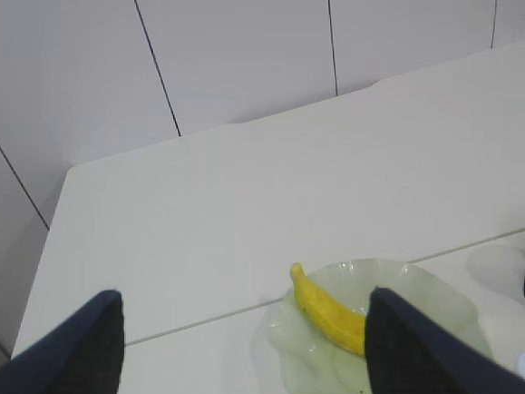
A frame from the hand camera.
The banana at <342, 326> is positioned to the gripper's right.
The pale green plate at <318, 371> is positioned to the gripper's right.
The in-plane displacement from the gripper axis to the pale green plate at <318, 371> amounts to 8.9 cm right and 28.2 cm down.
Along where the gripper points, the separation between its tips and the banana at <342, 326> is 32.5 cm.
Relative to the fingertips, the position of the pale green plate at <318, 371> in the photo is lower.
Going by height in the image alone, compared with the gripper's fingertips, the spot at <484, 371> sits lower.
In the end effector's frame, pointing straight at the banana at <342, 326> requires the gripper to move down.
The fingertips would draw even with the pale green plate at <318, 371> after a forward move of 29.9 cm.
